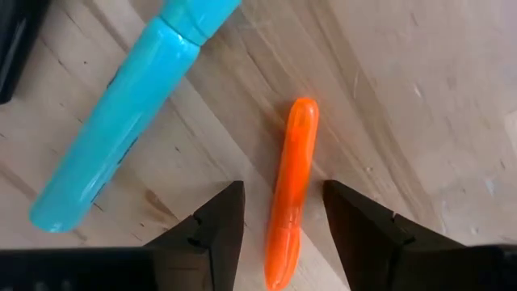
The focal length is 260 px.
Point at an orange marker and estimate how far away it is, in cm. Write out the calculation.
Position in the image: (292, 187)
Opposite edges: (273, 191), (304, 196)
Apparent size = √((304 - 273)² + (196 - 191)²) = 31 px
Actual size ≈ 1.3 cm
Depth = focal length × actual size / apparent size = 260 × 1.3 / 31 = 10.9 cm
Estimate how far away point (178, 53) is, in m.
0.08
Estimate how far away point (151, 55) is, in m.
0.08
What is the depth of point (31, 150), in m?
0.11
